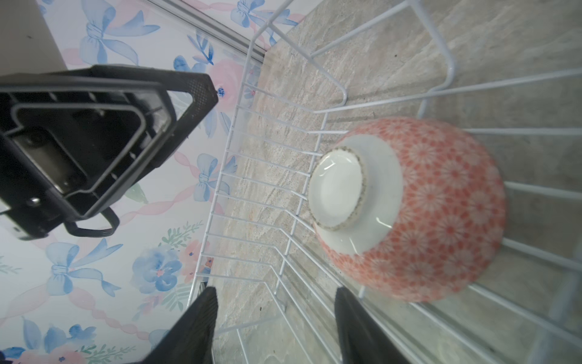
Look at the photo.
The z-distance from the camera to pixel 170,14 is 52.8 centimetres.
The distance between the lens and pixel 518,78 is 12.3 centimetres.
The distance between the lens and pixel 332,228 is 11.2 centimetres.
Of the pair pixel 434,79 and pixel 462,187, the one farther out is pixel 434,79.
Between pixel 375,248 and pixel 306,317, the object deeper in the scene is pixel 306,317.
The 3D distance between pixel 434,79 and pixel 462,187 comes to 11.4 centimetres.
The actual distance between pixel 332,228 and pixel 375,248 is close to 2.3 centimetres.
